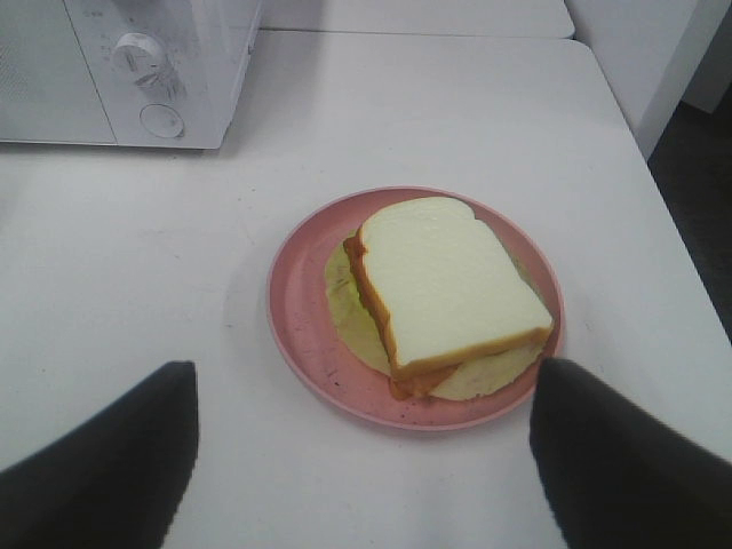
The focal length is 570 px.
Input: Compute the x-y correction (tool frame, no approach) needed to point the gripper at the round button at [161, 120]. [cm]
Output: 16.6 to the left, 0.2 up
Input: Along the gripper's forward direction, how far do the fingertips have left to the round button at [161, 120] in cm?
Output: 40.2
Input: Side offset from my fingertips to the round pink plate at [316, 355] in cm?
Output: 2.9 to the left
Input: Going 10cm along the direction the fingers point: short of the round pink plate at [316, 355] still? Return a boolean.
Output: true
